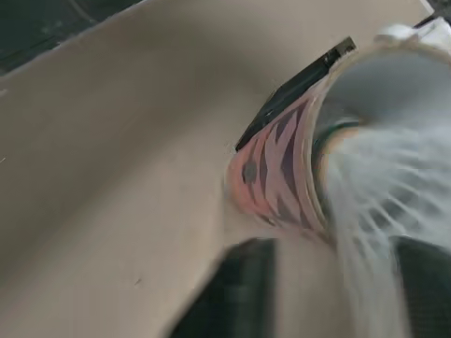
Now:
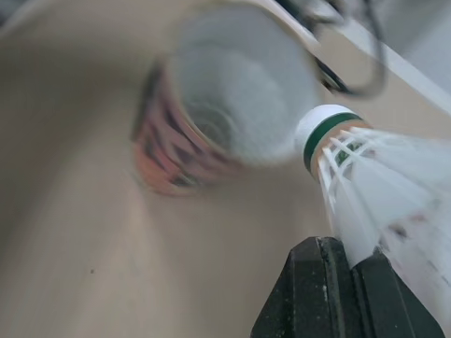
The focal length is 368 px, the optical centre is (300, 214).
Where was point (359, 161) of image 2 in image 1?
moved
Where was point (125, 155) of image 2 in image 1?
[224, 166]
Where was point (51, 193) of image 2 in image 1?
[132, 187]
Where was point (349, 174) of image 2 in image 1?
moved
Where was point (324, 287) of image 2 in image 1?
on the gripper
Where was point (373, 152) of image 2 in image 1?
moved
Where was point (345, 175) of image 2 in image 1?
moved
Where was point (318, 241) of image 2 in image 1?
on the gripper
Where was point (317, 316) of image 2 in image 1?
on the gripper
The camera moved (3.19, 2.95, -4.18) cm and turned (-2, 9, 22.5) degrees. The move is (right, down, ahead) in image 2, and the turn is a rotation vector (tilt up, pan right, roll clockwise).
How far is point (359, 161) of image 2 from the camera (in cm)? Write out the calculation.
In image 1: it moved, so can't triangulate
Estimated depth: about 10.3 cm
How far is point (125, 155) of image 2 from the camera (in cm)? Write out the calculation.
In image 1: (224, 166)
Lens distortion: small
With the camera's turn undone = (224, 166) rotated by (2, -9, -22.5) degrees = (146, 197)
Disparity in y = 197 - 155 = 42 px
Pixels from centre = 197 - 214 = -17 px
Depth = (focal length * move down - pixels from centre * move ahead) / disparity = (368 * 2.95 - (-17) * (-4.18)) / 42 = (1085.6 - 71.06) / 42 = 1014.54 / 42 = 24.2 cm
